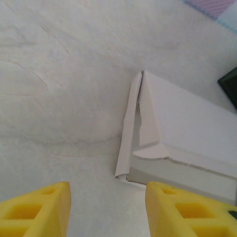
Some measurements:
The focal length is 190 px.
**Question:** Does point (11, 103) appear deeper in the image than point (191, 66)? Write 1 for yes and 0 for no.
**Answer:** 0

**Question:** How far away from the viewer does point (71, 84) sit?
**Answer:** 229 millimeters.

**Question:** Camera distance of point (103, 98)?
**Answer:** 242 millimeters.

